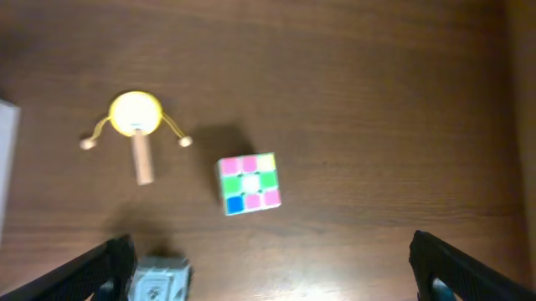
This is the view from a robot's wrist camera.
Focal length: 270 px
**If the arm carries something sideways from the rattle drum at column 136, row 126 to the cube at column 249, row 183, which direction does it move across the picture, right or left?**
Right

**To push the rattle drum at column 136, row 126 off the nearer of the photo's left and right edges, which side of it do I poke, left or right?**
Right

**Which border of the image, right or left, is farther from the toy car at column 159, row 281?**
Right

**Counting sideways only, which of the cube at column 249, row 183 or the toy car at column 159, row 281 sits farther from the right side of the frame?**
The toy car

